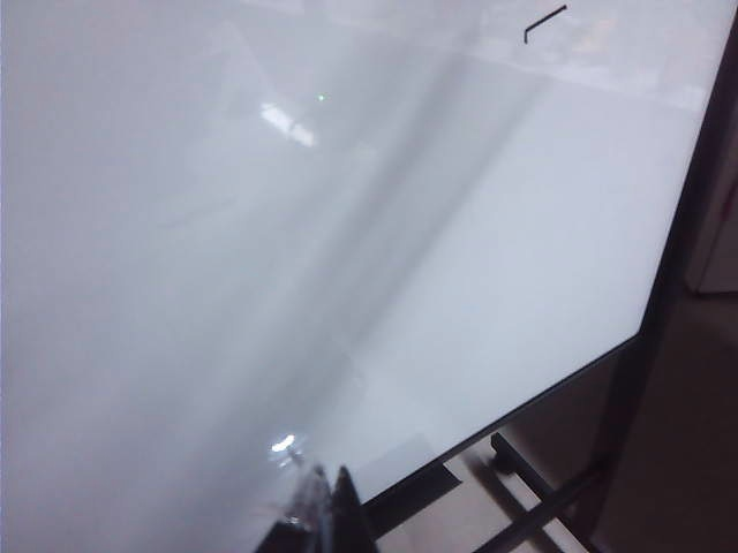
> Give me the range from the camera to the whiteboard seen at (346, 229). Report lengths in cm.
approx. 34.6cm
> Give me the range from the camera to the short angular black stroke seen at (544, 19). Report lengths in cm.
approx. 33.9cm
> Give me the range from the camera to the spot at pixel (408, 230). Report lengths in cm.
approx. 37.6cm
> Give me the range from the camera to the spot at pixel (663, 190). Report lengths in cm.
approx. 53.2cm
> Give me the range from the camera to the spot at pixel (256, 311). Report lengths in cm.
approx. 34.2cm
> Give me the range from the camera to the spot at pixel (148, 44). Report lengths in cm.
approx. 23.5cm
